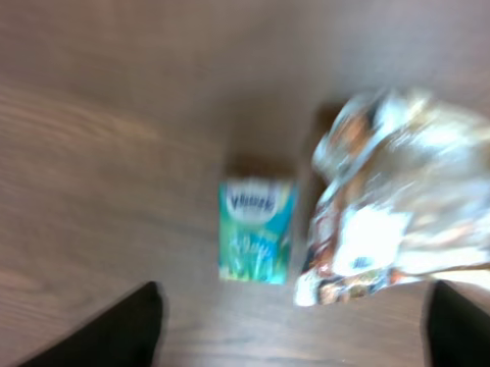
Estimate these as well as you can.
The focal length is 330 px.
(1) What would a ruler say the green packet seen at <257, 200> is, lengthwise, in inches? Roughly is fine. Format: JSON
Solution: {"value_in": 3}
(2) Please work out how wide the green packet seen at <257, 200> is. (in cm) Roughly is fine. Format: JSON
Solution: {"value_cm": 5}
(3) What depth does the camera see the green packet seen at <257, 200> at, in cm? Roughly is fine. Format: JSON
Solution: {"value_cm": 22}
